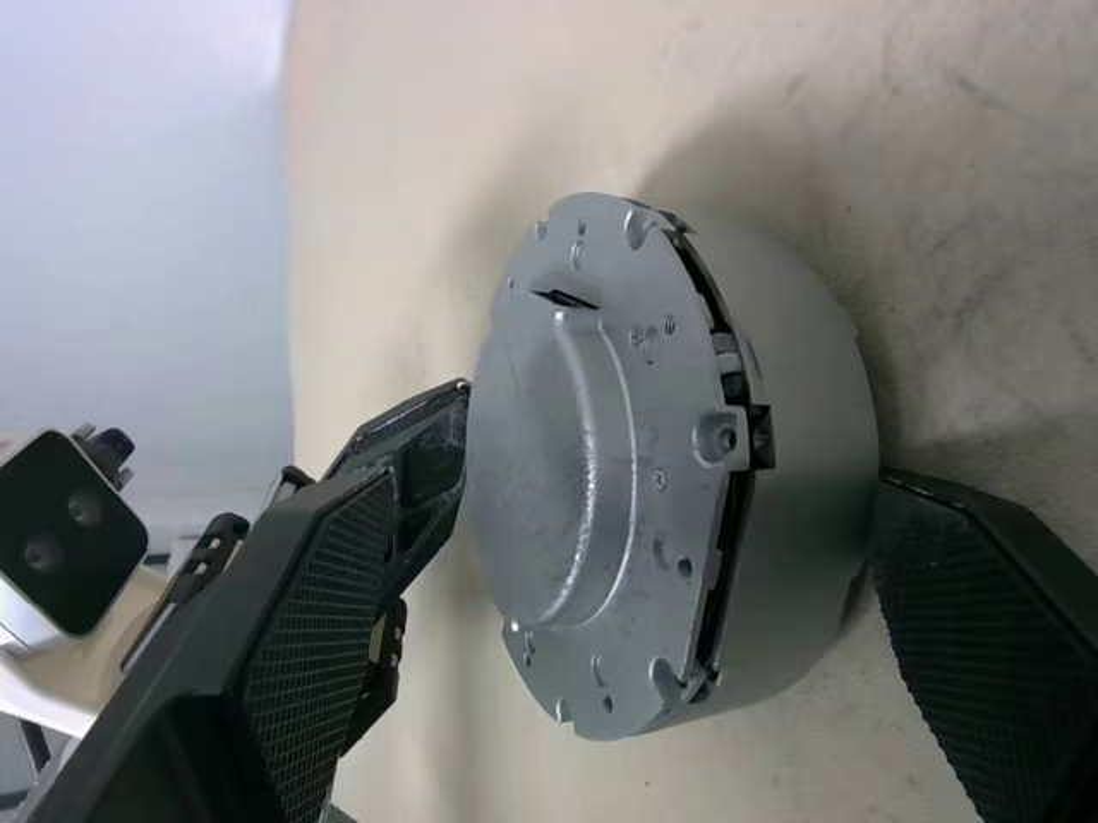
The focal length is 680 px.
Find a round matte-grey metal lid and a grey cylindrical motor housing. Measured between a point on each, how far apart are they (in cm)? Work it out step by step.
Round matte-grey metal lid: at (592, 453), depth ≈ 9.1 cm
Grey cylindrical motor housing: at (781, 431), depth ≈ 7.8 cm
Gap in the image plane ≈ 2.1 cm
Depth gap = 9.1 - 7.8 = 1.3 cm
Total distance = sqrt(gap in the image plane^2 + depth gap^2) = sqrt(2.1^2 + 1.3^2) = 2.5 cm
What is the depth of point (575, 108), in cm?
18.3
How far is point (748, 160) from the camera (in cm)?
12.6
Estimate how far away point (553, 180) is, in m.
0.196
